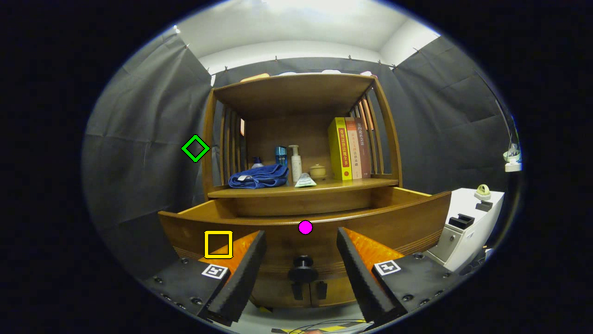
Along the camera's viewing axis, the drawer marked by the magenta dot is 17.1 cm out.
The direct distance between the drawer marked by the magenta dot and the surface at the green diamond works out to 111.7 cm.
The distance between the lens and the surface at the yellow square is 17.1 cm.
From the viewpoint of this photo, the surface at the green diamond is 92.0 cm away.
